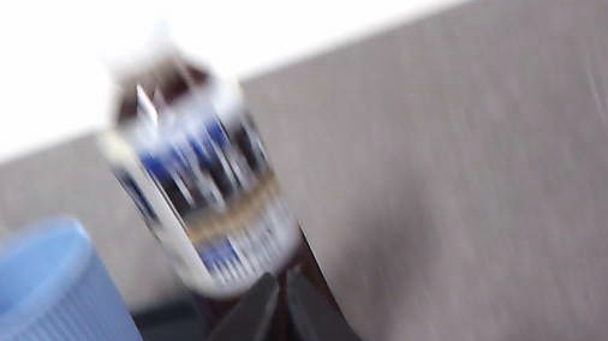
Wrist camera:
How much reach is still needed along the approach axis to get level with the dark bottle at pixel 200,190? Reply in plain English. The fingertips would come level with the dark bottle at pixel 200,190 after a forward move of 0.083m.
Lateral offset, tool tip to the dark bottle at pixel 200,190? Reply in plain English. The sideways correction needed to align the end effector with the dark bottle at pixel 200,190 is 0.031m to the left.
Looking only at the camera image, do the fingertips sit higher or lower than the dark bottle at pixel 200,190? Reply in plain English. The fingertips are lower in the camera image.
